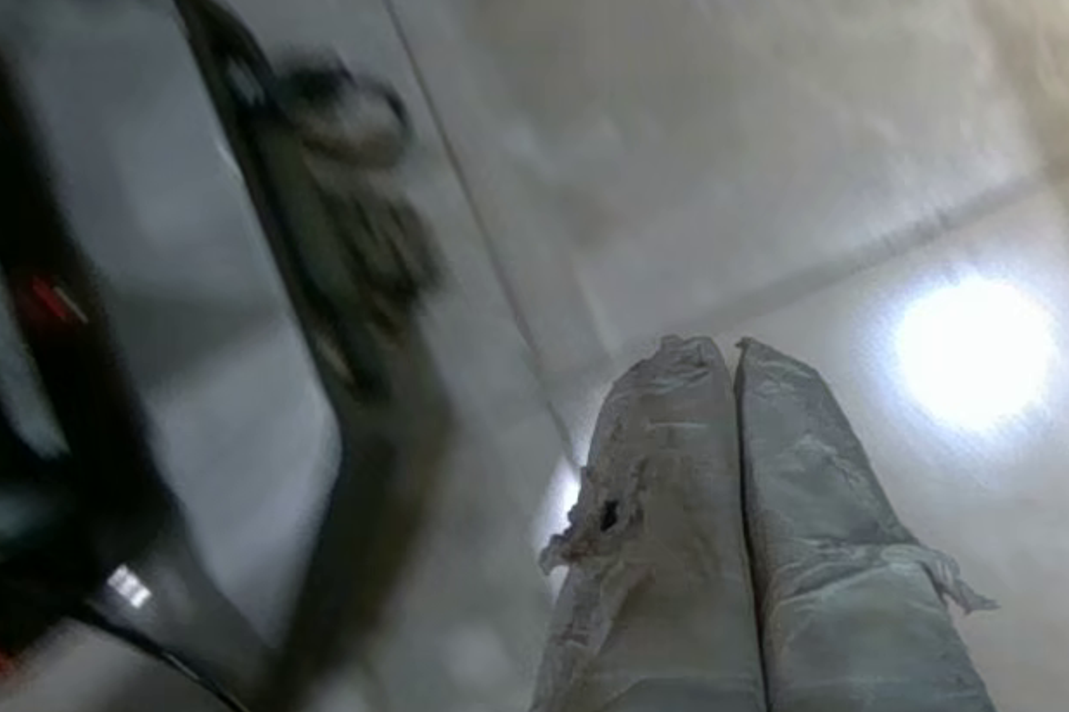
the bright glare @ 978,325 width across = 9.1 centimeters
